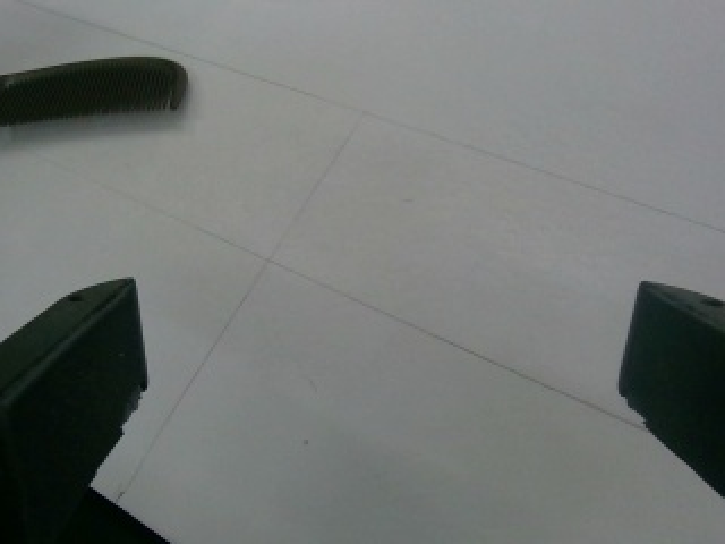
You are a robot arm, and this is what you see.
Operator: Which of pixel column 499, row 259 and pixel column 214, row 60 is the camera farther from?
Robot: Pixel column 214, row 60
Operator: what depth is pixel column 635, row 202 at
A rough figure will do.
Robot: About 22 cm
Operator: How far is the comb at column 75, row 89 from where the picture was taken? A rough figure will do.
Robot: About 25 cm
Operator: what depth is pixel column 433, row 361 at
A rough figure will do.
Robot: About 19 cm
